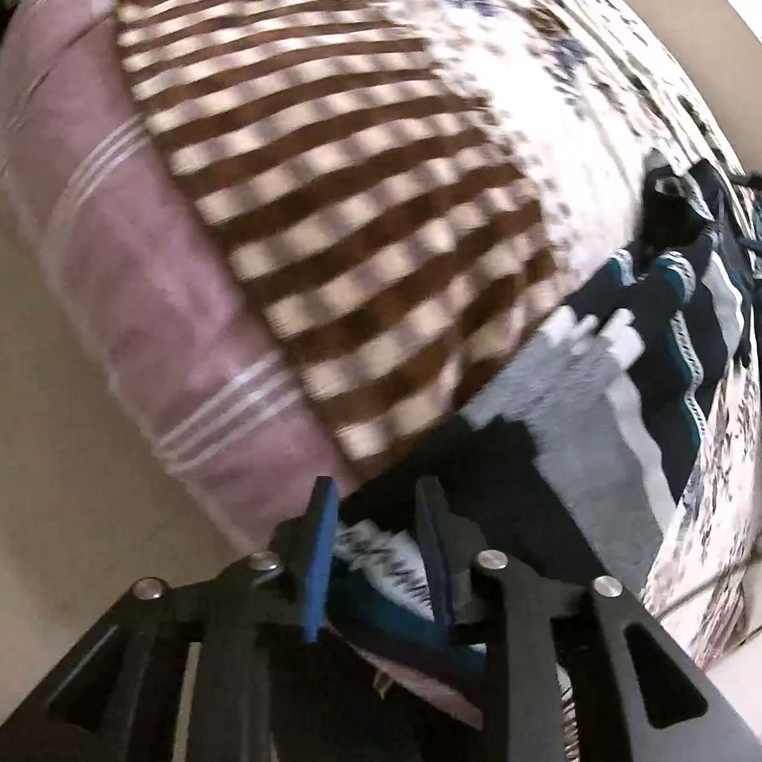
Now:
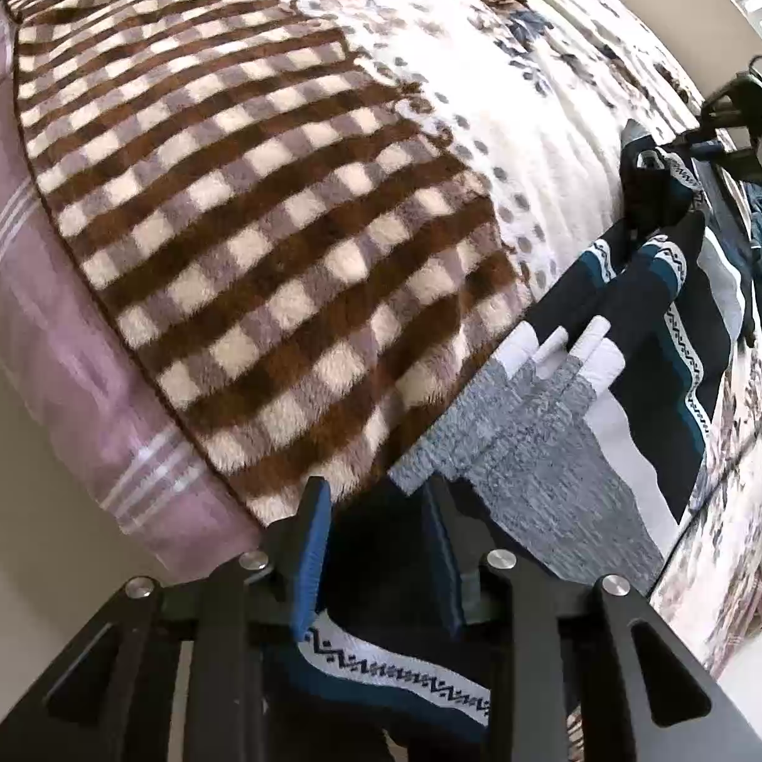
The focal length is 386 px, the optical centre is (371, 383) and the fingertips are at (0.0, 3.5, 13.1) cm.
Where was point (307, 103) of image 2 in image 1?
[404, 101]
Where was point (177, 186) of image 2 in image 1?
[298, 148]
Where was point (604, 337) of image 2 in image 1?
[628, 325]
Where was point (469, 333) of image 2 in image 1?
[524, 308]
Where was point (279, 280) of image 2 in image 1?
[383, 241]
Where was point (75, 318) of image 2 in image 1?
[182, 249]
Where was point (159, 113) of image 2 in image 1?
[277, 83]
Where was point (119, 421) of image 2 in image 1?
[217, 348]
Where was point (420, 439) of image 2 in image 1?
[486, 386]
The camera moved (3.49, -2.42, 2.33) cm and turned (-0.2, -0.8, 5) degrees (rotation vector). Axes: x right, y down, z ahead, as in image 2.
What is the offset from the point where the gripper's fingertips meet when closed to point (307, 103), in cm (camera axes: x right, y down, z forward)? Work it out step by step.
Match in image 1: (404, 101)
Lens distortion: too large to triangulate
Depth ≈ 14.0 cm
Right of the camera ≈ -2.9 cm
Down from the camera ≈ -12.8 cm
Offset = (right, down, depth) - fingertips = (-2.9, -12.8, 14.0) - (0.0, 3.5, 13.1) = (-2.9, -16.3, 0.9) cm
Between the fingers? no
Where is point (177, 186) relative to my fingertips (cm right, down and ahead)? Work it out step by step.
Match in image 1: (298, 148)
Lens distortion: too large to triangulate
Depth ≈ 11.9 cm
Right of the camera ≈ -7.4 cm
Down from the camera ≈ -7.5 cm
Offset = (right, down, depth) - fingertips = (-7.4, -7.5, 11.9) - (0.0, 3.5, 13.1) = (-7.4, -11.0, -1.2) cm
Between the fingers? no
